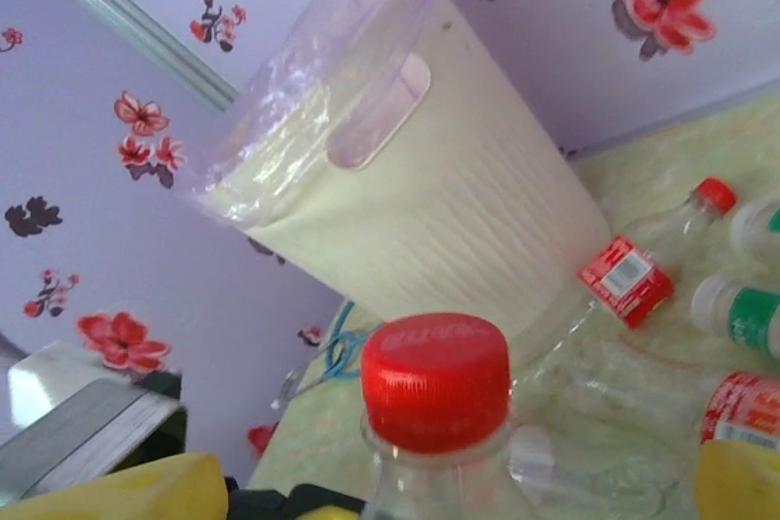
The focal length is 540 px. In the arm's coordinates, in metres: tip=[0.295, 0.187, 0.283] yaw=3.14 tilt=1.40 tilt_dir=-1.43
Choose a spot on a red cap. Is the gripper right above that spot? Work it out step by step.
Red cap: at (434, 378)
Spot straight below the gripper: below the picture
Error right in the picture ≈ 0.004 m
Error up in the picture ≈ 0.012 m
Picture right, in the arm's axes = (cos(yaw), sin(yaw)) = (cos(3.14), sin(3.14)) = (-1.000, 0.002)
Picture up, in the arm's axes = (-sin(yaw), cos(yaw)) = (-0.002, -1.000)
Move = error right × picture right + error up × picture up = 0.004 × (-1.000, 0.002) + 0.012 × (-0.002, -1.000) = (-0.004, -0.012) m
Target = tip + move = (0.295, 0.187) + (-0.004, -0.012) = (0.291, 0.175) m
Distance to move = √((-0.004)² + (-0.012)²) = 0.013 m
Lined up (within 0.02 m)? 0.013 < 0.02, so yes
